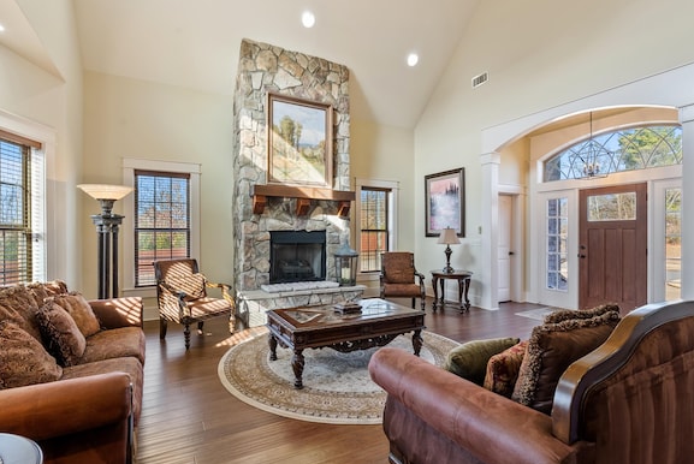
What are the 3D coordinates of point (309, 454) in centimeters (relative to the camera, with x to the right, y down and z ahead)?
(-22, 128, 199)

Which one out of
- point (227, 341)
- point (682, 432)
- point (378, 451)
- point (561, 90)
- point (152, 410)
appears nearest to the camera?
point (682, 432)

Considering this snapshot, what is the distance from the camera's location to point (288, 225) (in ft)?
17.5

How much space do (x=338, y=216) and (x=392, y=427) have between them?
4.14 metres

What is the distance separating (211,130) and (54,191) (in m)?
2.29

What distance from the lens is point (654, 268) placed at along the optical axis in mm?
4840

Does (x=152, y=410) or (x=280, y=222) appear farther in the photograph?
(x=280, y=222)

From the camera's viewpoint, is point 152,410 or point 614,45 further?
point 614,45

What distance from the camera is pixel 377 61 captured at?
5.89 metres

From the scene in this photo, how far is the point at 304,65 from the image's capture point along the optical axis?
18.0ft

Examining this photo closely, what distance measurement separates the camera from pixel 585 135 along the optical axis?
560 cm

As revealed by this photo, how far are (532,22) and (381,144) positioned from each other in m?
2.92

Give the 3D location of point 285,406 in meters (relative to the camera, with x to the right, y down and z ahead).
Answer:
(-0.45, 1.27, 2.51)

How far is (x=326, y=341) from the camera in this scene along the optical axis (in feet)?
9.39

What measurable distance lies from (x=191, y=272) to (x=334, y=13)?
4.12 metres

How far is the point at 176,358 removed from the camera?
3424 millimetres

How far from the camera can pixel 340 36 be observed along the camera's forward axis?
5362 mm

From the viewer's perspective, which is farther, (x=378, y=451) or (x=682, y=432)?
(x=378, y=451)

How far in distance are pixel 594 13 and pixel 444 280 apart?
4.17 m

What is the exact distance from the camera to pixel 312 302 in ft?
16.7

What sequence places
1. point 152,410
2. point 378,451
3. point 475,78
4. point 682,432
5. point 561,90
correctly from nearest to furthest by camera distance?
point 682,432
point 378,451
point 152,410
point 561,90
point 475,78

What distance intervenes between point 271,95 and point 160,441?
4490 mm

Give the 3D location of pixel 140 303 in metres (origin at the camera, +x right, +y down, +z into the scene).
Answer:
(-1.87, 0.65, 3.11)
